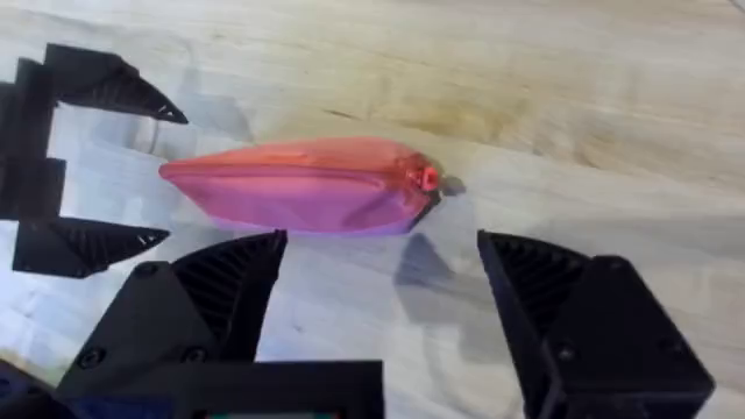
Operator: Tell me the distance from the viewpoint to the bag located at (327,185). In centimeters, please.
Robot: 32.3 centimeters
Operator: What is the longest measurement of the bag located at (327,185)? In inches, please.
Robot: 8.9 inches
